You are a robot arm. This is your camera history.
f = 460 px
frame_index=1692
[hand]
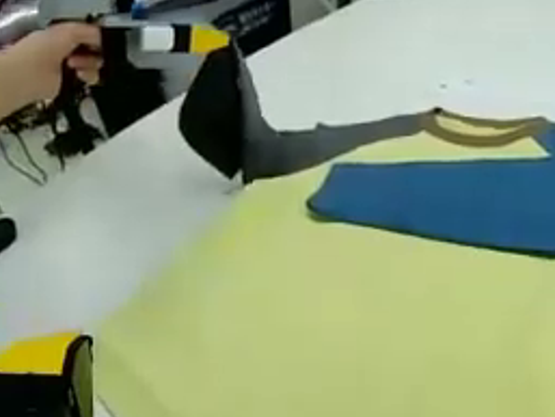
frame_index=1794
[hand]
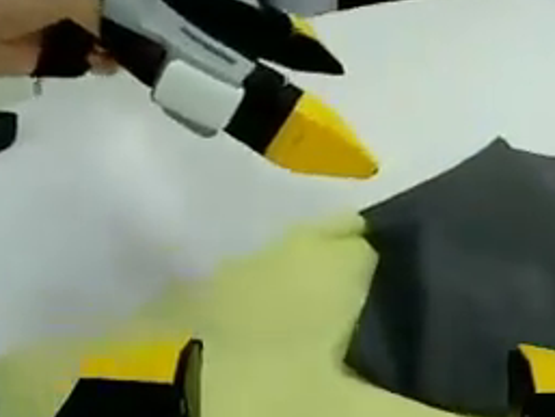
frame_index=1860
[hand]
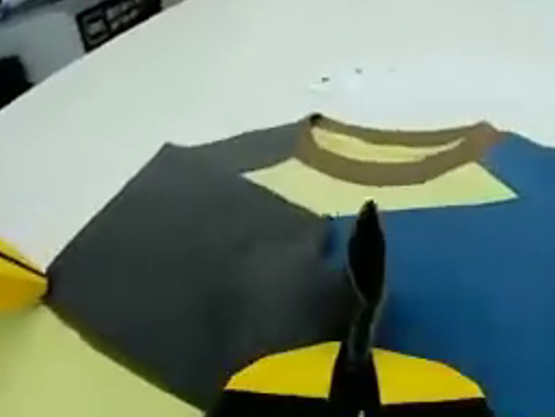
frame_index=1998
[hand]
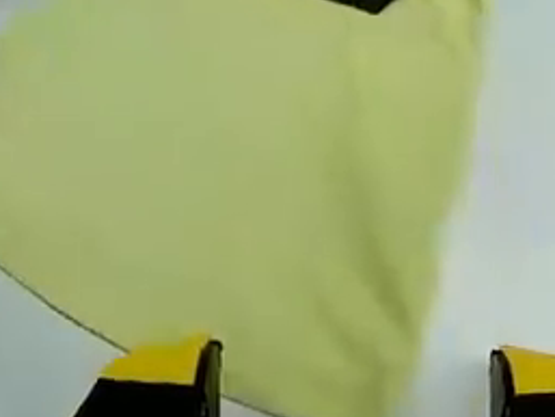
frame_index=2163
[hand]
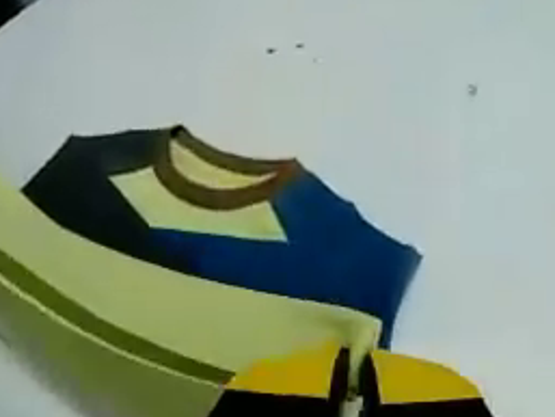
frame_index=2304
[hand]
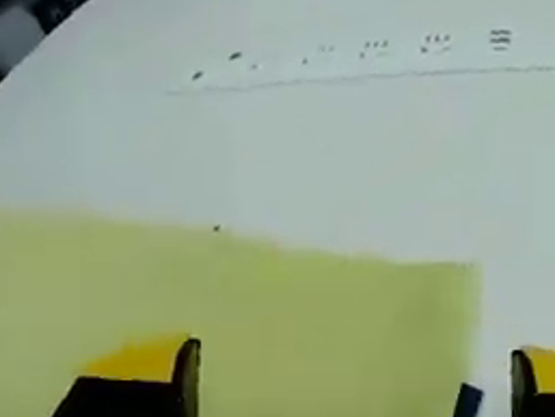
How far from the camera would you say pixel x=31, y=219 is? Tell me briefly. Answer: In camera coordinates, pixel x=31, y=219 has a depth of 0.304 meters.
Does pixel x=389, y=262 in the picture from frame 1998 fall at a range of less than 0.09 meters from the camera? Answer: no
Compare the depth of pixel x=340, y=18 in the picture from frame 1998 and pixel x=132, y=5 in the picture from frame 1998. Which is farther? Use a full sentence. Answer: Given pixel x=340, y=18 in the picture from frame 1998 and pixel x=132, y=5 in the picture from frame 1998, the farther one from the lens is pixel x=132, y=5 in the picture from frame 1998.
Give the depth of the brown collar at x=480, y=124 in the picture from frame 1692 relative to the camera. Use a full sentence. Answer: From where the picture was taken, the brown collar at x=480, y=124 in the picture from frame 1692 is about 0.438 meters away.
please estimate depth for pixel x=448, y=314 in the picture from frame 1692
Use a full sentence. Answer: Measured from the camera, pixel x=448, y=314 in the picture from frame 1692 is 0.271 meters away.
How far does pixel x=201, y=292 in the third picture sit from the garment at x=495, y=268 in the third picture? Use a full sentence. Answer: The straight-line distance between the garment at x=495, y=268 in the third picture and pixel x=201, y=292 in the third picture is 0.137 meters.
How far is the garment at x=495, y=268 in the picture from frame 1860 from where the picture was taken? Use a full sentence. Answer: The depth of the garment at x=495, y=268 in the picture from frame 1860 is 0.185 meters.
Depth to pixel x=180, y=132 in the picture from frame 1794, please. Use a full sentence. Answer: Pixel x=180, y=132 in the picture from frame 1794 is at a depth of 0.387 meters.
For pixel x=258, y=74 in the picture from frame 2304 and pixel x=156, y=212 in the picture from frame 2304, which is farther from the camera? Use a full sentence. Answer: From the camera's viewpoint, the farther of pixel x=258, y=74 in the picture from frame 2304 and pixel x=156, y=212 in the picture from frame 2304 is pixel x=258, y=74 in the picture from frame 2304.
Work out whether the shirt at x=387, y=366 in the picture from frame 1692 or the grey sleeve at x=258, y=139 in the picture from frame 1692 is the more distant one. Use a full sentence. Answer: From the camera's viewpoint, the farther of the shirt at x=387, y=366 in the picture from frame 1692 and the grey sleeve at x=258, y=139 in the picture from frame 1692 is the grey sleeve.
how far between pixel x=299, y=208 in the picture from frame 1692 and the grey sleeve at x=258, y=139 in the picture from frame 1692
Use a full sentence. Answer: Going straight from pixel x=299, y=208 in the picture from frame 1692 to the grey sleeve at x=258, y=139 in the picture from frame 1692 covers 0.093 meters.
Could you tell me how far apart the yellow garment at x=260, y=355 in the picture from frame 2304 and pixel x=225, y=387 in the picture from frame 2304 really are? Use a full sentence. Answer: The distance separating the yellow garment at x=260, y=355 in the picture from frame 2304 and pixel x=225, y=387 in the picture from frame 2304 is roughly 0.019 meters.
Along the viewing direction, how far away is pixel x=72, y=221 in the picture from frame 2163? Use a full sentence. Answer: The distance between the lens and pixel x=72, y=221 in the picture from frame 2163 is 0.358 meters.
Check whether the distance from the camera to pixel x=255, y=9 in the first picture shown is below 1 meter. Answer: no
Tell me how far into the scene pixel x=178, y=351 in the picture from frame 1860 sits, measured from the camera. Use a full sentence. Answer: From the lens, pixel x=178, y=351 in the picture from frame 1860 is about 0.193 meters away.
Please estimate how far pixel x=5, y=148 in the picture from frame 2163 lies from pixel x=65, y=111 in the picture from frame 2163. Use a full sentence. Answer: The distance separating pixel x=5, y=148 in the picture from frame 2163 and pixel x=65, y=111 in the picture from frame 2163 is roughly 0.081 meters.
